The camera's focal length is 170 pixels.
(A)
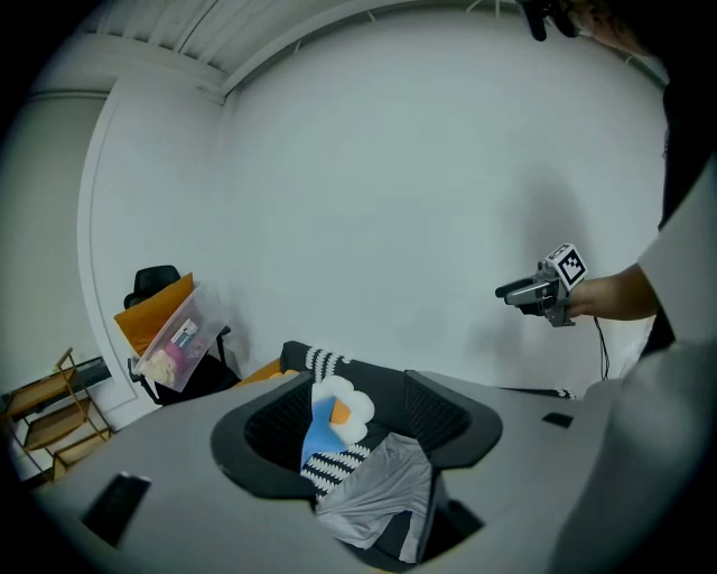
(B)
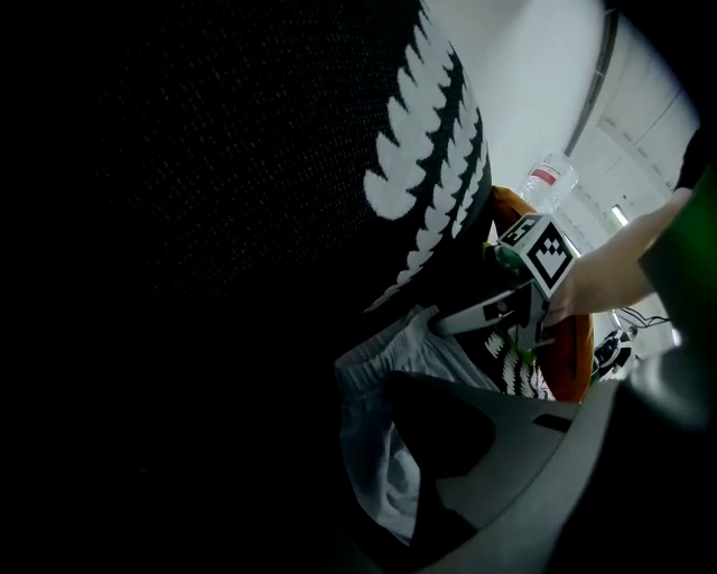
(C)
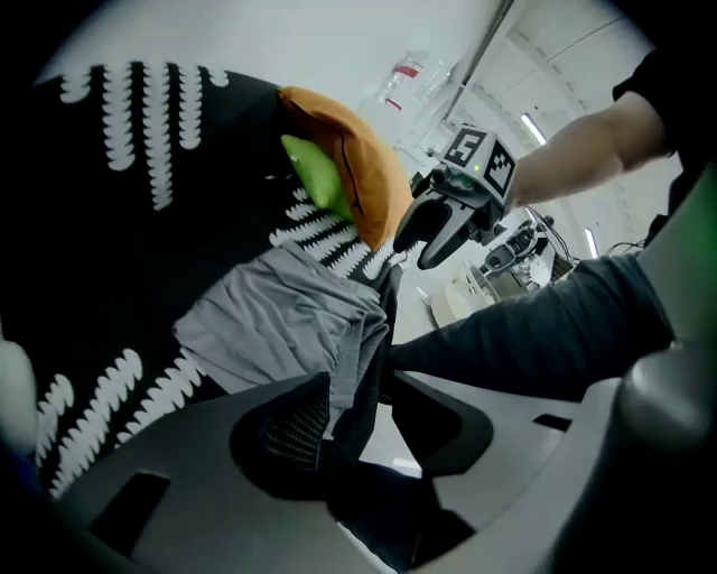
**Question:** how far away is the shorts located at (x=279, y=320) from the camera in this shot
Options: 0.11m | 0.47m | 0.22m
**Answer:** 0.22m

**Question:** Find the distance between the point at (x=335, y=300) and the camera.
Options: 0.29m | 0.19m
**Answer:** 0.29m

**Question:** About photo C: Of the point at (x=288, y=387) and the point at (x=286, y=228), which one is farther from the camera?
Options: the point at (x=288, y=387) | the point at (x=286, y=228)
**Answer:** the point at (x=286, y=228)

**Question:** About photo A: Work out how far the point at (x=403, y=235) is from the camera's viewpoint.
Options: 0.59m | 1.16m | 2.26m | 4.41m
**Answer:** 0.59m

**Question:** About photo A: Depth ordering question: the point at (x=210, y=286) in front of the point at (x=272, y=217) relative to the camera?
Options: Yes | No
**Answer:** No

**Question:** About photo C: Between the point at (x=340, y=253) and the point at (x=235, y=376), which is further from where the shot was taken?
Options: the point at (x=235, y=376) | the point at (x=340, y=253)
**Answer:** the point at (x=340, y=253)

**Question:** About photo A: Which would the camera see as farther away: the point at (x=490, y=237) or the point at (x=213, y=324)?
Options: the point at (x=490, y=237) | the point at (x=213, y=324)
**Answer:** the point at (x=213, y=324)

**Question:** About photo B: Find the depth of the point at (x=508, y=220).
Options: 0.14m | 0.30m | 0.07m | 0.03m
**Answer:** 0.30m

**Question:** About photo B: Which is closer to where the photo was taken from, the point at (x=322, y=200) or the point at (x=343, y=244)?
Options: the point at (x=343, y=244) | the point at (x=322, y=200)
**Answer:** the point at (x=322, y=200)

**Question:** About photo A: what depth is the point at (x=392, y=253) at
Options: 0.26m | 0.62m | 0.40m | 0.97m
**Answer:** 0.62m

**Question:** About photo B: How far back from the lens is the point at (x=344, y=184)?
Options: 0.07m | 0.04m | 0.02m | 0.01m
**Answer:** 0.07m

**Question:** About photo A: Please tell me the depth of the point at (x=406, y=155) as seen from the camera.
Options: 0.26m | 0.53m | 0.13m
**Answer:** 0.53m

